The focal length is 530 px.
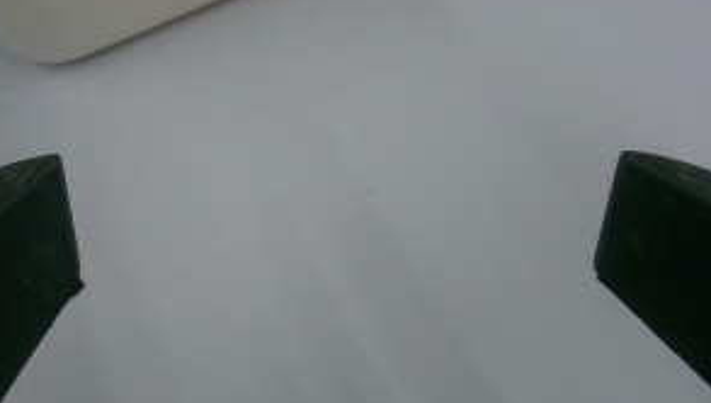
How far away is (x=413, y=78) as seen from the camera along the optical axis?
260mm

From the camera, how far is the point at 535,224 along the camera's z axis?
0.23m

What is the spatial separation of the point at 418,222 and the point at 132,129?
0.450 ft

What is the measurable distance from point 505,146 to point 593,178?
1.53 inches

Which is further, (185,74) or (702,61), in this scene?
(702,61)

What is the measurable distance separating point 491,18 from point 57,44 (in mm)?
217

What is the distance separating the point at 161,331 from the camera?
197mm

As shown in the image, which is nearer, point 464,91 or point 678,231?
point 678,231

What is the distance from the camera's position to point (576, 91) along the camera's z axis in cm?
26.3

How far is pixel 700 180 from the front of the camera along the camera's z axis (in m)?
0.08

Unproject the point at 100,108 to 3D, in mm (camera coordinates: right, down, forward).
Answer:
(-122, -45, 239)

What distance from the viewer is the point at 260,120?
243 millimetres

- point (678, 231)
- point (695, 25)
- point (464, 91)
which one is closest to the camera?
point (678, 231)

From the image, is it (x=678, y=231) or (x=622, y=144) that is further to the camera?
(x=622, y=144)

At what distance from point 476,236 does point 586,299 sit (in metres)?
0.05

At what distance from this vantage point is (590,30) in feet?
0.92

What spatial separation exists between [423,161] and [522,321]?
77mm

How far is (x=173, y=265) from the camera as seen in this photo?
0.21 metres

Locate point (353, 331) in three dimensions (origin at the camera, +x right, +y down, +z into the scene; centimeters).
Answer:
(-0.2, 4.9, 20.4)

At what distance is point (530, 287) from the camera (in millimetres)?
218

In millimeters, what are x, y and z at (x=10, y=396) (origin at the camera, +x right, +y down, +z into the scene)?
(-126, 72, 181)

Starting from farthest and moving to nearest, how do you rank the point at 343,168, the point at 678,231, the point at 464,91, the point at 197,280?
the point at 464,91, the point at 343,168, the point at 197,280, the point at 678,231
